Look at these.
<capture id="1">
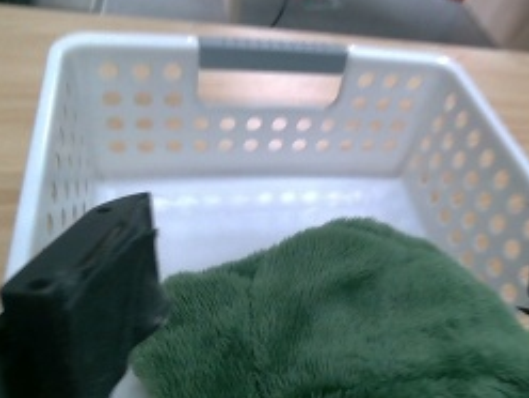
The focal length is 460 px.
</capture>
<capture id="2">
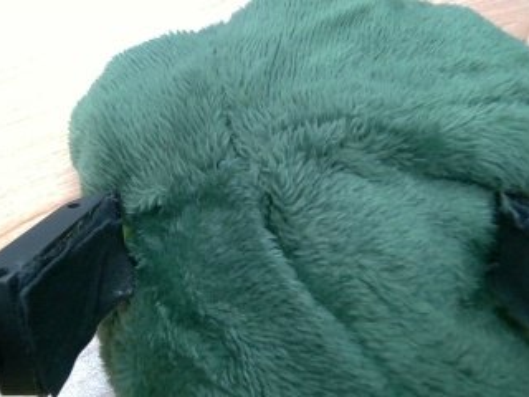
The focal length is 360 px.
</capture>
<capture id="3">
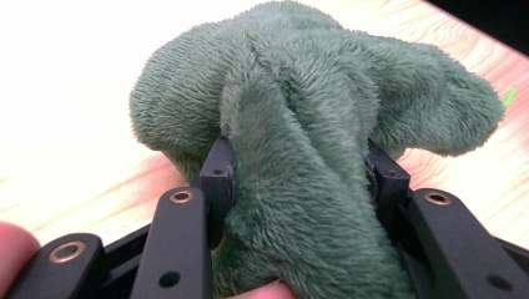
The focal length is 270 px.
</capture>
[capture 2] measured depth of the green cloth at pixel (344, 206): 7.8 centimetres.
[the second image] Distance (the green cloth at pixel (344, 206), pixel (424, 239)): 1.8 centimetres.
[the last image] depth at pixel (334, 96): 8.0 centimetres.
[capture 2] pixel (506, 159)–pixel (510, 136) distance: 0.5 centimetres.
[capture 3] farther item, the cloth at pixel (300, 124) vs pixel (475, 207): Pixel (475, 207).
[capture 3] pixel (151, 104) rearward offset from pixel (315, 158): 2.7 centimetres.
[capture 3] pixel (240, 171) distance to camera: 8.3 centimetres.
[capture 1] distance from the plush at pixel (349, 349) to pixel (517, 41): 206.7 centimetres.
